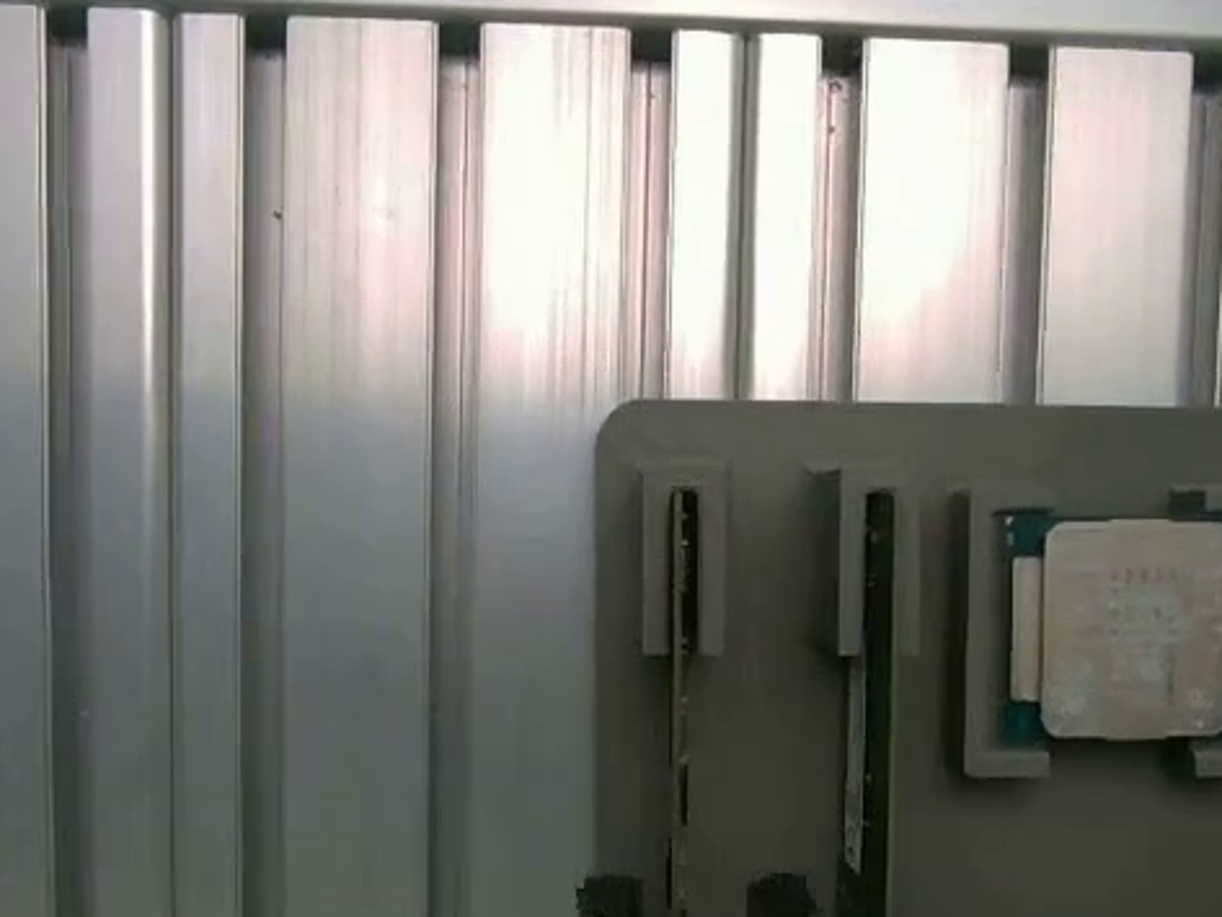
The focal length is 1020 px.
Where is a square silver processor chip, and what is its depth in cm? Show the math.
Position in the image: (1135, 590)
Endpoints: (1138, 520), (1138, 740)
Span in pixels = 740 - 520 = 220 px
Actual span ≈ 4.3 cm
Depth = focal length · actual span / span in pixels = 1020 · 4.3 / 220 = 19.9 cm
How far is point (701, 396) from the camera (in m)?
0.214
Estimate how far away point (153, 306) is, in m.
0.212
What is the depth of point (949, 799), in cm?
21.1
